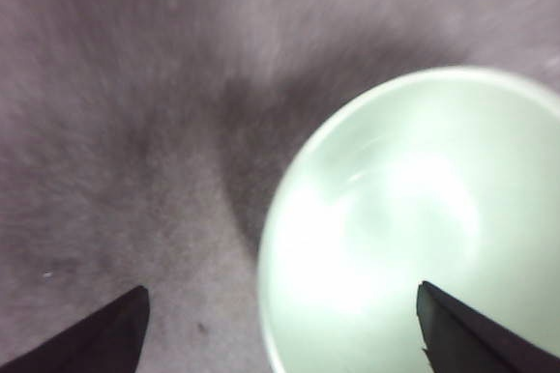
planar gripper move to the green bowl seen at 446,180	Right 2.6in, up 0.4in
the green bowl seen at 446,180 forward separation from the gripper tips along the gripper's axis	2.7in
